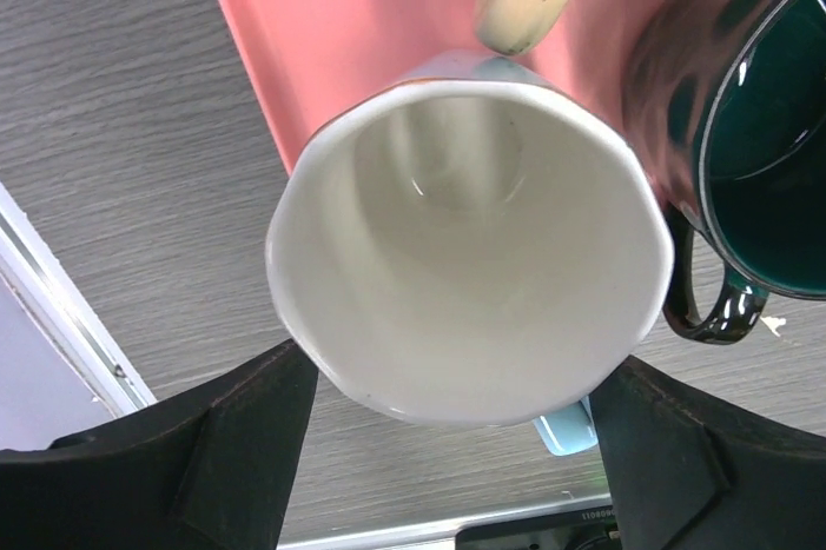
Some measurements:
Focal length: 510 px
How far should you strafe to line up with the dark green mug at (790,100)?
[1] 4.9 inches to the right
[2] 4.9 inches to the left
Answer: 1
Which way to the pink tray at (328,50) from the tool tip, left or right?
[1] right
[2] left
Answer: 2
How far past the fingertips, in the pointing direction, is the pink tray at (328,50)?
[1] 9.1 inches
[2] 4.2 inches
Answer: 2
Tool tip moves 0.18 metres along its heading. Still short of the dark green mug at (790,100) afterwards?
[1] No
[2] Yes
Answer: 1
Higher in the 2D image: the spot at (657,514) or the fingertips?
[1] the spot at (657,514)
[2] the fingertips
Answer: 2
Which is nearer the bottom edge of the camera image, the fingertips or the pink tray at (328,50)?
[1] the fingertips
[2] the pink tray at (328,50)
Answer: 1
